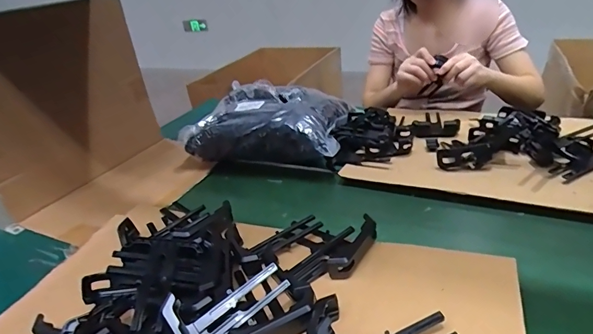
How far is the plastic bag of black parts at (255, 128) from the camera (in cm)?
84.2
